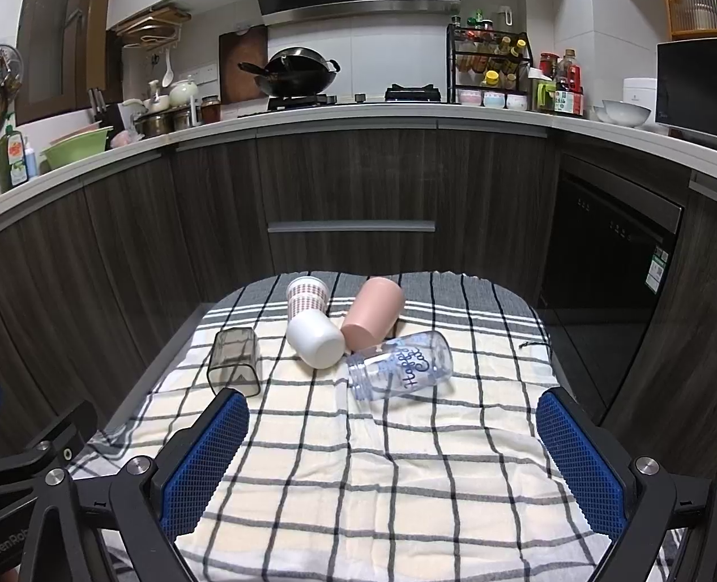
In this photo, of pixel (303, 152) and pixel (604, 278), the more distant one is pixel (303, 152).
In this photo, of pixel (263, 222) and pixel (194, 324), the more distant one is pixel (194, 324).
In this photo, of pixel (202, 60) and pixel (631, 144), the more distant one is pixel (202, 60).
